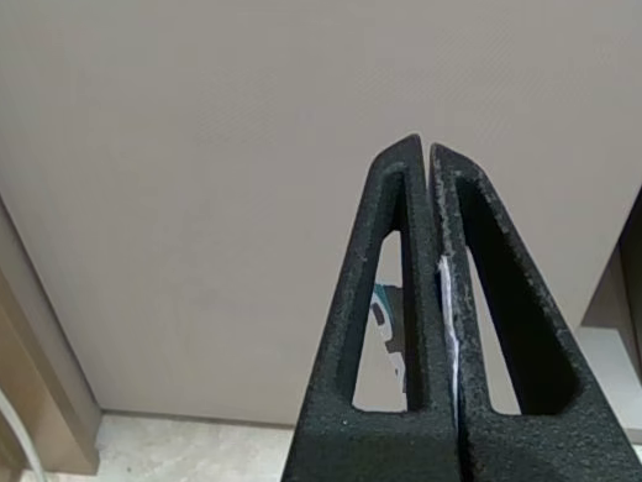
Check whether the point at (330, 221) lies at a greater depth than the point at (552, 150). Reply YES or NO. YES.
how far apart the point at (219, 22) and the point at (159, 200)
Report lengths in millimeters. 151
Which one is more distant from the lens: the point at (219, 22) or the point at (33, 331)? point at (33, 331)
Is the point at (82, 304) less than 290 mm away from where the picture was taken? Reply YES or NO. NO.
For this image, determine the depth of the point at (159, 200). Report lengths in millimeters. 514
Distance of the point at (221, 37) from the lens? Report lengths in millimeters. 406
